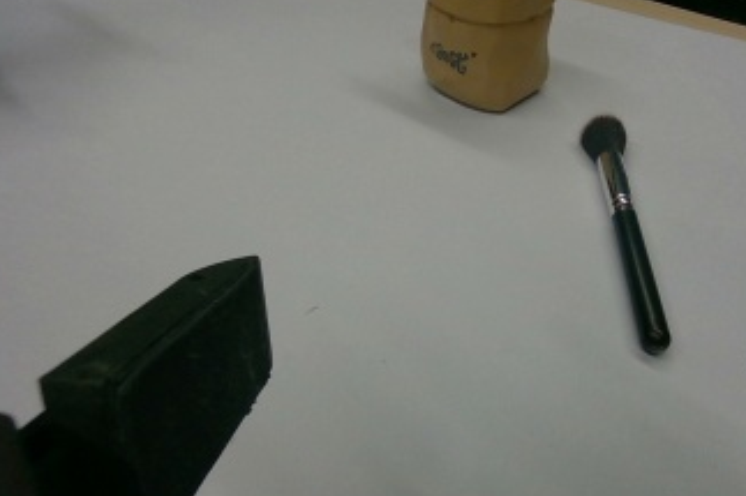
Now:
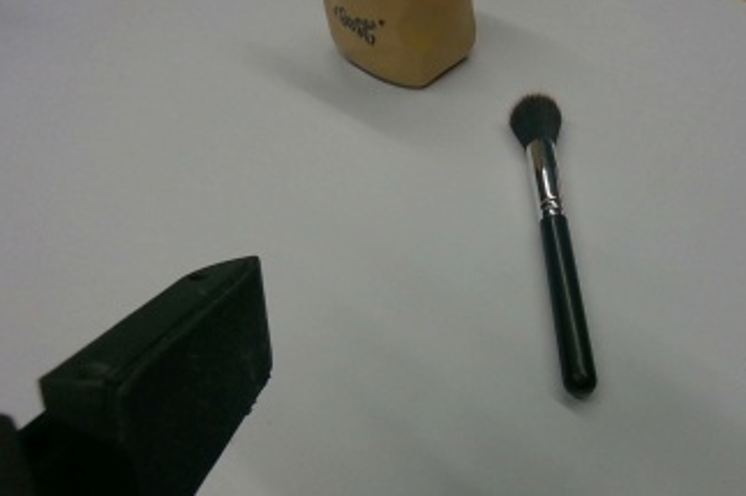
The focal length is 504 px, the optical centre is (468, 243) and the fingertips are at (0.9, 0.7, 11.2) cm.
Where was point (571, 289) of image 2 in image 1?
[643, 269]
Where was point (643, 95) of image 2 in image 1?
[699, 122]
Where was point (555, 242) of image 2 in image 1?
[626, 232]
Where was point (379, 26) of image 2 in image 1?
[471, 58]
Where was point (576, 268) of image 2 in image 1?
[647, 253]
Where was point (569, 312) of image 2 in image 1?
[641, 285]
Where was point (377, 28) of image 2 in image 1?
[469, 60]
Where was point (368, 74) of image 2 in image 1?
[454, 101]
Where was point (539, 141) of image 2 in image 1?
[608, 153]
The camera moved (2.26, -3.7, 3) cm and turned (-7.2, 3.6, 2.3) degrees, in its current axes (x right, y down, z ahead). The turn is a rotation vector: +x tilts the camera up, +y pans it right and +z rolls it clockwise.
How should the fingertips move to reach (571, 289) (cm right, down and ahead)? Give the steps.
Same point in image 1: (643, 269)
Lens distortion: small
Without the rotation = (643, 269) rotated by (7.2, -3.6, -2.3) degrees = (608, 199)
Disparity in y = 199 − 289 = -90 px
Pixels from centre = 199 − 243 = -44 px
Depth = (focal length × move down − pixels from centre × move ahead) / disparity = (504 × (-3.7) − (-44) × 3) / (-90) = (-1864.8 − (-132)) / (-90) = -1732.8 / (-90) = 19.3 cm
Right of the camera = (x − centre x) × depth / focal length = (571 − 468) × 19.3 / 504 = 3.9 cm
Down from the camera = (y − centre y) × depth / focal length = (289 − 243) × 19.3 / 504 = 1.8 cm
From the fingertips = (right, down, depth) − fingertips = (3.9, 1.8, 19.3) − (0.9, 0.7, 11.2) = (3.0, 1.1, 8.1) cm
Between the fingers? no
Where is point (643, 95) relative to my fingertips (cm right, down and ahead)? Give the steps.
Same point in image 1: (699, 122)
Lens distortion: small
Without the rotation = (699, 122) rotated by (7.2, -3.6, -2.3) degrees = (664, 48)
Disparity in y = 48 − 95 = -47 px
Pixels from centre = 48 − 243 = -195 px
Depth = (focal length × move down − pixels from centre × move ahead) / disparity = (504 × (-3.7) − (-195) × 3) / (-47) = (-1864.8 − (-585)) / (-47) = -1279.8 / (-47) = 27.2 cm
Right of the camera = (x − centre x) × depth / focal length = (643 − 468) × 27.2 / 504 = 9.4 cm
Down from the camera = (y − centre y) × depth / focal length = (95 − 243) × 27.2 / 504 = -8.0 cm
From the fingertips = (right, down, depth) − fingertips = (9.4, -8.0, 27.2) − (0.9, 0.7, 11.2) = (8.5, -8.7, 16.0) cm
Between the fingers? no
